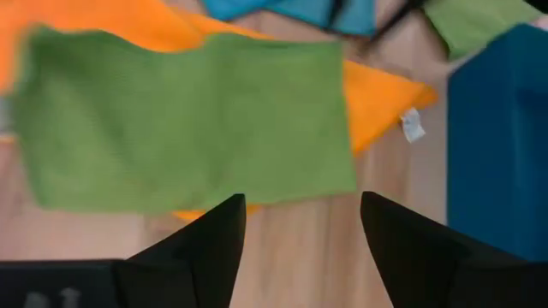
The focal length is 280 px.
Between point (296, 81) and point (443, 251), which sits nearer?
point (443, 251)

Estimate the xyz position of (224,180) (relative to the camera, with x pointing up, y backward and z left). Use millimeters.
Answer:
(-16, -193, 36)

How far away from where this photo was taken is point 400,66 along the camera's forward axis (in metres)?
0.269

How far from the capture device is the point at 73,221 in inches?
7.18

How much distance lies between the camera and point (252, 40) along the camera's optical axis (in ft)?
0.667

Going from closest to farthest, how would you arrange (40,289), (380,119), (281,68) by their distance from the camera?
(40,289) < (281,68) < (380,119)

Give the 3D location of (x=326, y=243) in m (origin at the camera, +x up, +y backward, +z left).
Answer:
(-0.070, -0.224, -0.041)

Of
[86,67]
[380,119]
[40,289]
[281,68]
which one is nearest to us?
[40,289]

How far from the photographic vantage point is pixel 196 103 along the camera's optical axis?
18.1cm

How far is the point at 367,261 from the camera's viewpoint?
9.09 inches

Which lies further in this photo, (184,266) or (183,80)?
(183,80)

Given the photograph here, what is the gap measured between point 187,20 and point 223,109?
85 millimetres

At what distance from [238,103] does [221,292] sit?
139mm

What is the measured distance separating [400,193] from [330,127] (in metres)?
0.095

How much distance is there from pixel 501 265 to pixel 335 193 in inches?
6.61

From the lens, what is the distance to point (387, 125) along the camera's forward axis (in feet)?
0.816

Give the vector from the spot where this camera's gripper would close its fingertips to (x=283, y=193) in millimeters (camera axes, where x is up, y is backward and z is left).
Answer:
(-8, -94, 5)

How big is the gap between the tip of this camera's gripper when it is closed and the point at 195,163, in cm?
10.1

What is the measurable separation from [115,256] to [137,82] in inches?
4.59

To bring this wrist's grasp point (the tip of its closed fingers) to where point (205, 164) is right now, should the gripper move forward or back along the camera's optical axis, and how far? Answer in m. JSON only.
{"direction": "forward", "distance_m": 0.079}

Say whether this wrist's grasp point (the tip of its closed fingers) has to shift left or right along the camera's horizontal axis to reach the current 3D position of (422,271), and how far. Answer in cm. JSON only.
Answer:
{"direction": "right", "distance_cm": 2.6}

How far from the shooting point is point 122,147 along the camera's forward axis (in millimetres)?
175

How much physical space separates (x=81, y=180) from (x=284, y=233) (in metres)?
0.143

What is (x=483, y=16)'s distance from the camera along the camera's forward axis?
302 millimetres

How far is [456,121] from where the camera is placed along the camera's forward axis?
0.858 feet

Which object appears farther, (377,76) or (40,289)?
(377,76)

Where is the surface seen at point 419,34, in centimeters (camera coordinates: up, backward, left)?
(12.6, -28.2, -14.7)
